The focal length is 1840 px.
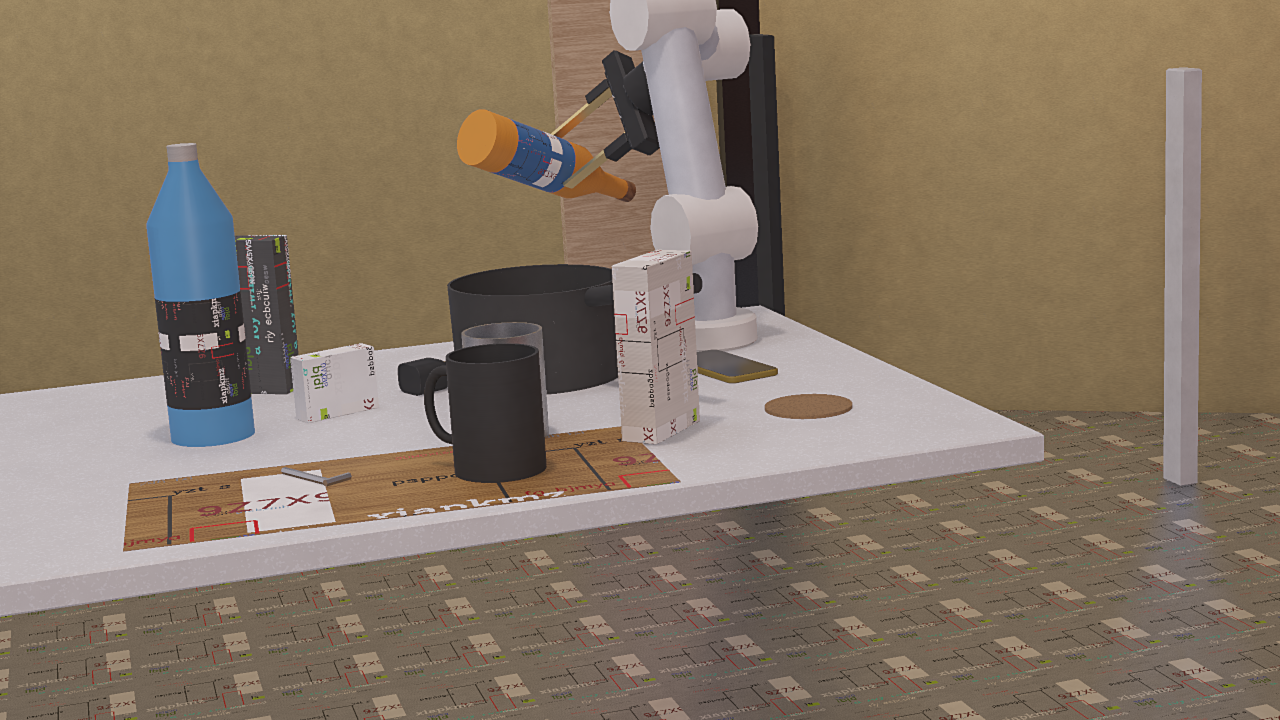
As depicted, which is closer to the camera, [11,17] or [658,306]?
[658,306]

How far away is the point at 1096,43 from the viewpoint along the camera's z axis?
487.6 centimetres

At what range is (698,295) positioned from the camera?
224.2cm

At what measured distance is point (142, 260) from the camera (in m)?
5.773

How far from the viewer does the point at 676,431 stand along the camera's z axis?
6.116ft

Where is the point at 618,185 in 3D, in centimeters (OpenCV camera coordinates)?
(-3.1, -24.8, 261.9)

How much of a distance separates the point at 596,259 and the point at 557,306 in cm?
229.6

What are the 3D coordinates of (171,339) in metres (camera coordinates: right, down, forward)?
(-0.485, -0.021, 1.907)

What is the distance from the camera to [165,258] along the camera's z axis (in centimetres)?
188.7

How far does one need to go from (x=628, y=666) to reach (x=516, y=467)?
1811 mm

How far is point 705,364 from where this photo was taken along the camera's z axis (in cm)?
213.5

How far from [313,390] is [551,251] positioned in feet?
11.257

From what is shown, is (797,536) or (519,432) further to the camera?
(797,536)

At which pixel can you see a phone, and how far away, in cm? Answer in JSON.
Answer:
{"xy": [731, 367], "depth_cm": 211.3}

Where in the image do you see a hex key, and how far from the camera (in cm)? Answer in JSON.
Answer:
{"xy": [316, 477], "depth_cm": 176.0}

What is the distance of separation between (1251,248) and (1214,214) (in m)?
0.133

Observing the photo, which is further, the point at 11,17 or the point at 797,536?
the point at 11,17

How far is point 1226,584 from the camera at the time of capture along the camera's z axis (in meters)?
3.723

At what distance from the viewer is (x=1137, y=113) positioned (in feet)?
16.039
